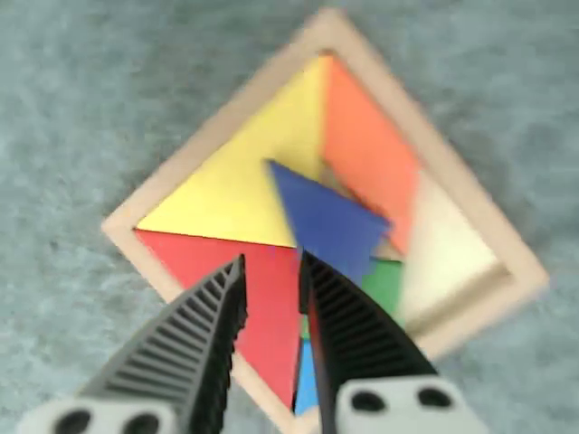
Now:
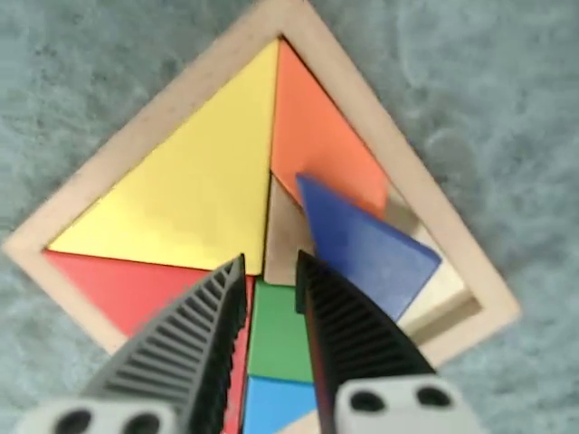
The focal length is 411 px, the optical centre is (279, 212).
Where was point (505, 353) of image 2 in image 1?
[539, 326]
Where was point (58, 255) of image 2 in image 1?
[144, 233]
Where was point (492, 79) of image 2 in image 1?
[510, 77]
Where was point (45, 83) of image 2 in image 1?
[141, 98]
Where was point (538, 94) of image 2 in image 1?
[552, 88]
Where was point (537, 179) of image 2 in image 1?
[557, 162]
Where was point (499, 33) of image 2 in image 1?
[513, 38]
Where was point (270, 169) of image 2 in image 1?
[319, 159]
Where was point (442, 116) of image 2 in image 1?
[468, 110]
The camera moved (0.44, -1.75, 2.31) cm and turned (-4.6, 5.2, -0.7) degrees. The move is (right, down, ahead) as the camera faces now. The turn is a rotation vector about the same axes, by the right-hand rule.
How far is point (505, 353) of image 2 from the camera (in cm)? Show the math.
Match in image 1: (539, 326)
Lens distortion: small
Without the rotation = (539, 326) rotated by (4.6, -5.2, 0.7) degrees = (484, 289)
Shift in y = 289 - 353 = -64 px
Pixels from centre = 289 - 212 = 77 px
Depth = (focal length * move down - pixels from centre * move ahead) / shift = (411 * (-1.75) - 77 * 2.31) / (-64) = (-719.25 - 177.87) / (-64) = -897.12 / (-64) = 14.0 cm
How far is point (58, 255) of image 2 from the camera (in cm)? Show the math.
Match in image 1: (144, 233)
Lens distortion: small
Without the rotation = (144, 233) rotated by (4.6, -5.2, 0.7) degrees = (101, 198)
Shift in y = 198 - 255 = -57 px
Pixels from centre = 198 - 212 = -14 px
Depth = (focal length * move down - pixels from centre * move ahead) / shift = (411 * (-1.75) - (-14) * 2.31) / (-57) = (-719.25 - (-32.34)) / (-57) = -686.91 / (-57) = 12.1 cm
